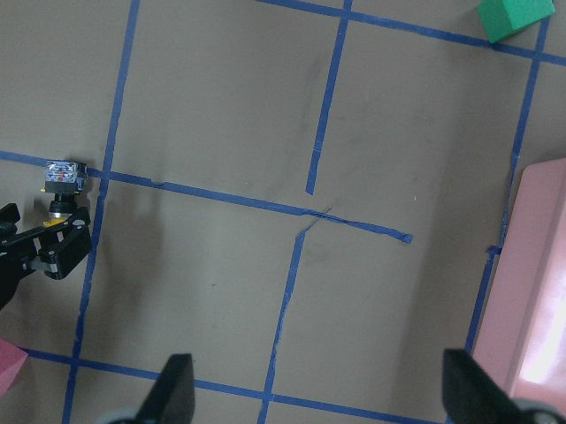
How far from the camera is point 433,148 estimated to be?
0.493 m

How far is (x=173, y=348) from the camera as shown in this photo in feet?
1.672

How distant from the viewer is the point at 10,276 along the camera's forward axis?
362mm

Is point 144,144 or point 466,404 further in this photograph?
point 144,144

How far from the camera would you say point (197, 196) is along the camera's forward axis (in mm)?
495

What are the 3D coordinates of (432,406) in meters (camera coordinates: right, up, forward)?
(0.188, -0.246, 0.520)

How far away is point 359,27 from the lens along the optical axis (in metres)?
0.480

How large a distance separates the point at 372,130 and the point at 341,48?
10.3cm

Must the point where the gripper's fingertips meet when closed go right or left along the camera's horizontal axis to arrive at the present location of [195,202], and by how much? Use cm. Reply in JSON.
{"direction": "left", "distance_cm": 12.0}

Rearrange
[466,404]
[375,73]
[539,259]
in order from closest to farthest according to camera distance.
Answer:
[466,404]
[539,259]
[375,73]

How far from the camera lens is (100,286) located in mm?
502

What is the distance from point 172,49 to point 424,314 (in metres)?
0.443

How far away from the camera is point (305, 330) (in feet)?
1.672

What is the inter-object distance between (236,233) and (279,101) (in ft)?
0.546

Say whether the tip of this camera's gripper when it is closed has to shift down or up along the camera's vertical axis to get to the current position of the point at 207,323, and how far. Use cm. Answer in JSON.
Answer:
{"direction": "down", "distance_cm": 7.9}

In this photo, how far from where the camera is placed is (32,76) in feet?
1.577

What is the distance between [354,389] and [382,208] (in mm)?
230

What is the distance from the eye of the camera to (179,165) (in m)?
0.491

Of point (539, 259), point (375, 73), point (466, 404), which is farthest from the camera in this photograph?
point (375, 73)

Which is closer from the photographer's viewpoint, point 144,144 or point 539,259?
point 539,259

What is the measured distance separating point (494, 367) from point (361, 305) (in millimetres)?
160

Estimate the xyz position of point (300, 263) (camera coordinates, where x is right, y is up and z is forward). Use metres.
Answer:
(0.020, -0.062, 0.503)

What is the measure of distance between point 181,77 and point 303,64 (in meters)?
0.144

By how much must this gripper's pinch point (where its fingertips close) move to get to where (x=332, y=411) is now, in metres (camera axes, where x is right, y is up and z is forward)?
(0.050, -0.193, 0.358)

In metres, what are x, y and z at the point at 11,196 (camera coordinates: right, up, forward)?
(-0.328, 0.020, 0.493)

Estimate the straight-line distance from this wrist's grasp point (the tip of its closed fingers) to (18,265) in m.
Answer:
0.329
